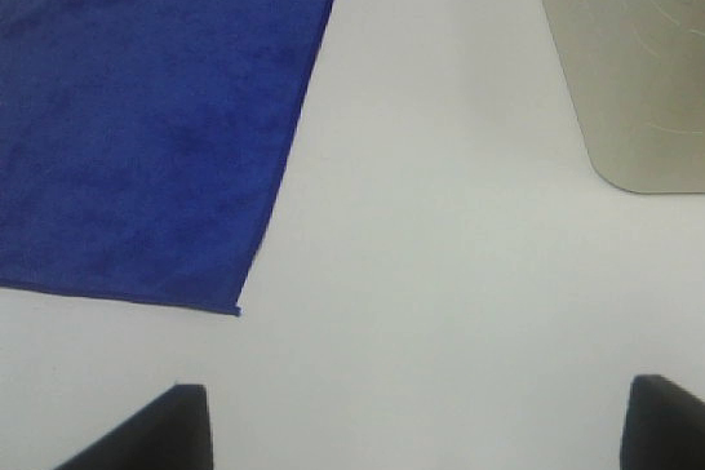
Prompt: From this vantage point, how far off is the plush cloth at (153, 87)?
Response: 442 mm

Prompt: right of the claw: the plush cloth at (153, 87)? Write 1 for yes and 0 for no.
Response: 0

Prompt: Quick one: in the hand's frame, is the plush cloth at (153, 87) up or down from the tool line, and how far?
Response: 24 mm up

